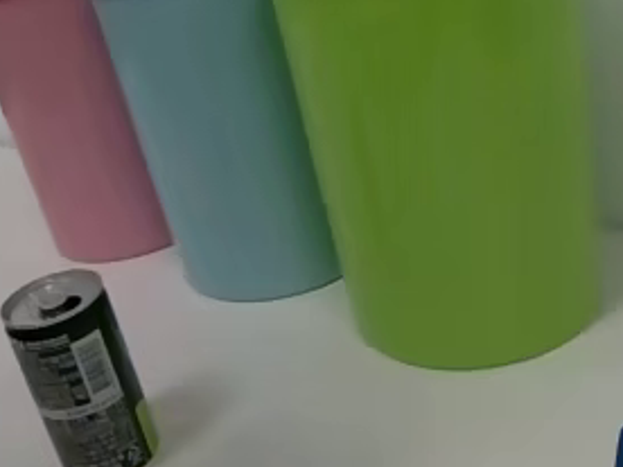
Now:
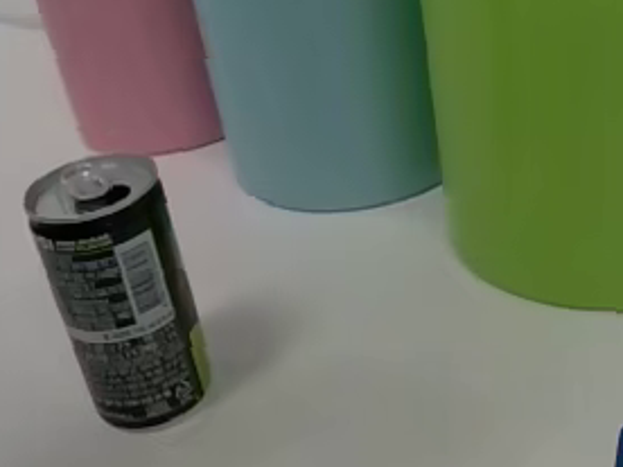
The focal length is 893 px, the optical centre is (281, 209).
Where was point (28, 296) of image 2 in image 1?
[11, 387]
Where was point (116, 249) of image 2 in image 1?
[72, 346]
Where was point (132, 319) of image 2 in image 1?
[87, 399]
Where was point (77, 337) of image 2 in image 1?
[47, 415]
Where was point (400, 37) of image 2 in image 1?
[303, 158]
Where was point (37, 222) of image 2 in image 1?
[11, 328]
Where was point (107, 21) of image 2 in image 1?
[70, 152]
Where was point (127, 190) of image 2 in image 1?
[79, 300]
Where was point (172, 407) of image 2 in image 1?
out of view
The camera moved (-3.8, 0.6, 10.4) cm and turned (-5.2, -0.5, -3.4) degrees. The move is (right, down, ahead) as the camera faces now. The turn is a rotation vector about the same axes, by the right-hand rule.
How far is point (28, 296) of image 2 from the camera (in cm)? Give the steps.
In image 1: (11, 387)
Lens distortion: small
With the camera's turn undone = (11, 387) rotated by (5.2, 0.5, 3.4) degrees = (15, 288)
Disparity in x = 15 − 28 = -13 px
Pixels from centre = 15 − 281 = -266 px
Depth = (focal length × move right − pixels from centre × move ahead) ÷ disparity = (893 × (-3.8) − (-266) × 10.4) ÷ (-13) = (-3393.4 − (-2766.4)) ÷ (-13) = -627 ÷ (-13) = 48.2 cm
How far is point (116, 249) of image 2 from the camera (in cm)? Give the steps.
In image 1: (72, 346)
Lens distortion: small
With the camera's turn undone = (72, 346) rotated by (5.2, 0.5, 3.4) degrees = (77, 252)
Disparity in x = 77 − 116 = -39 px
Pixels from centre = 77 − 281 = -204 px
Depth = (focal length × move right − pixels from centre × move ahead) ÷ disparity = (893 × (-3.8) − (-204) × 10.4) ÷ (-39) = (-3393.4 − (-2121.6)) ÷ (-39) = -1271.8 ÷ (-39) = 32.6 cm
